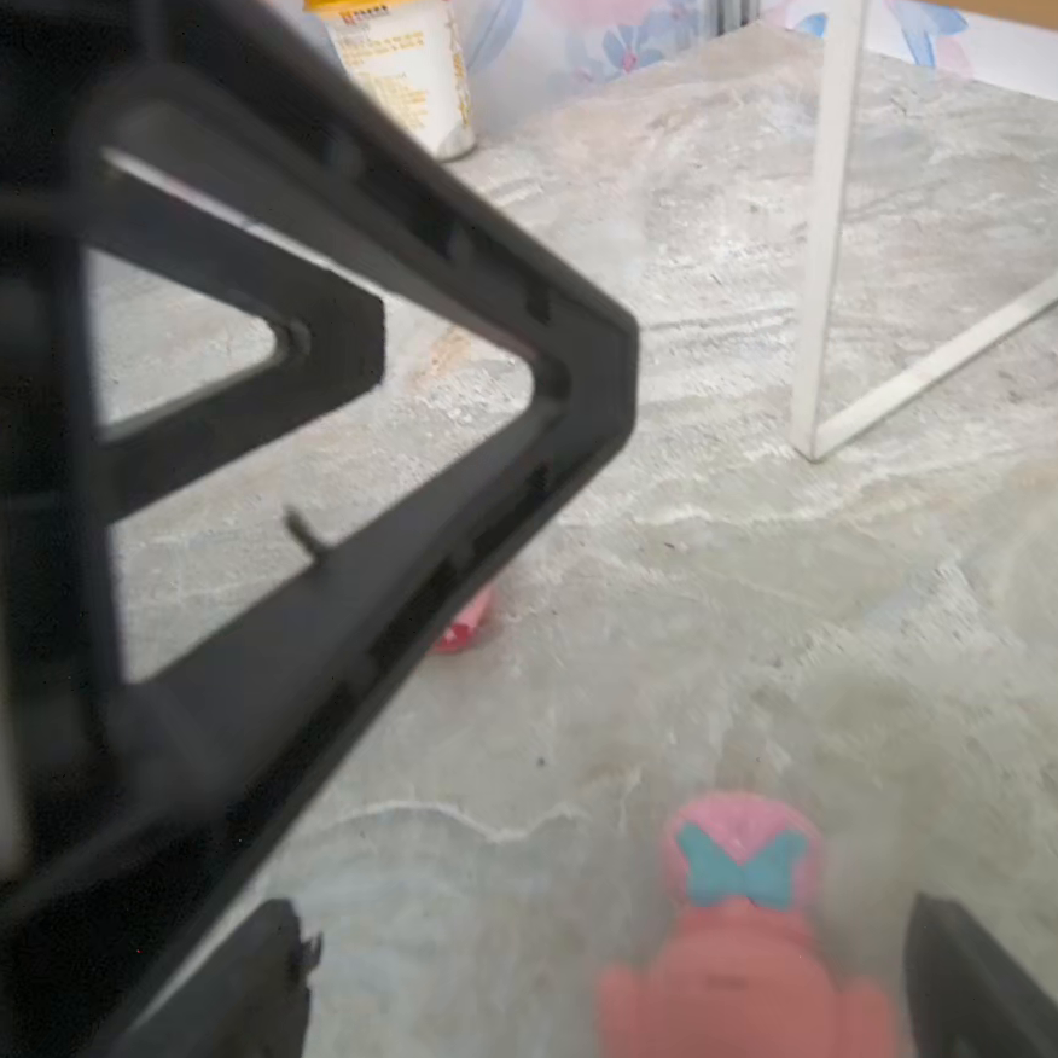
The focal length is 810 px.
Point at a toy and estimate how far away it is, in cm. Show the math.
Location: (745, 1047)
Endpoints: (603, 1051), (819, 960)
Size in pixels = sqrt((819 - 603)**2 + (1051 - 960)**2) = 234 px
Real size ~ 4.7 cm
Depth = focal length * real size / size in pixels = 810 * 4.7 / 234 = 16.3 cm
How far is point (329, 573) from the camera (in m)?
0.068
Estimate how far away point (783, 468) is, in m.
0.305
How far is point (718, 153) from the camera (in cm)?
49.6
